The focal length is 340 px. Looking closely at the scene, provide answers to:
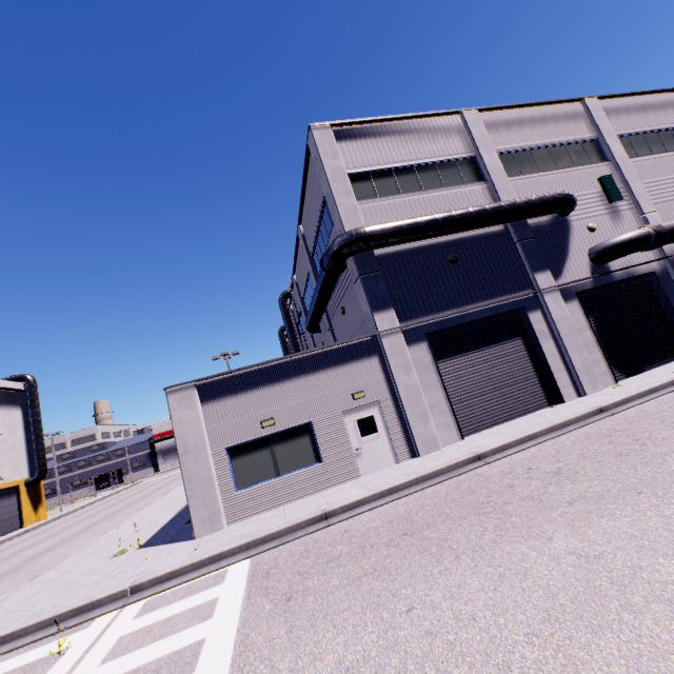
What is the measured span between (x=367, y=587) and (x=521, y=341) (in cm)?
1282

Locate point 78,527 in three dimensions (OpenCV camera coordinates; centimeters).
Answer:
(-1898, 1395, 2473)

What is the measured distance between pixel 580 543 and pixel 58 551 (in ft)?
76.5

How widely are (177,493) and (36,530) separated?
19818 millimetres

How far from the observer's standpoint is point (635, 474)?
6.62 meters

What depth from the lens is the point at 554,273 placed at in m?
15.9

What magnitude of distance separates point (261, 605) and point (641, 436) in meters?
9.67

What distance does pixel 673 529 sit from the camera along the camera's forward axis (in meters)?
4.69

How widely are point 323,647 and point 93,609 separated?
7.00 metres

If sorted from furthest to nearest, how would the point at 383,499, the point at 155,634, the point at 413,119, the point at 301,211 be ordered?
the point at 301,211, the point at 413,119, the point at 383,499, the point at 155,634

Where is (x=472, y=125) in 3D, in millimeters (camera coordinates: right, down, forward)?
(6827, -10652, 17000)

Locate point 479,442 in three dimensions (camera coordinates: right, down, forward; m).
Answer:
(5.03, 3.73, 11.88)

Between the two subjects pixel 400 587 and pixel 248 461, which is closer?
pixel 400 587

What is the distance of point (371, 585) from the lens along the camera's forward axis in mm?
5598

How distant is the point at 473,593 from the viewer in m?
4.63

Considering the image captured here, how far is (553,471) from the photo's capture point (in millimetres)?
8031

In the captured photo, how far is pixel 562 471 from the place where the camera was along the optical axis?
7863mm

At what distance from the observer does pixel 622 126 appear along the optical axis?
19281mm

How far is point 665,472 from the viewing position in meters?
6.35

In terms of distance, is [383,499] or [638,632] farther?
[383,499]

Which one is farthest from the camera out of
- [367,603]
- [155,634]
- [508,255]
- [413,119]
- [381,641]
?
[413,119]

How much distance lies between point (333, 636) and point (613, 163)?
2446cm

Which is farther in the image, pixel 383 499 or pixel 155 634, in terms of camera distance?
pixel 383 499
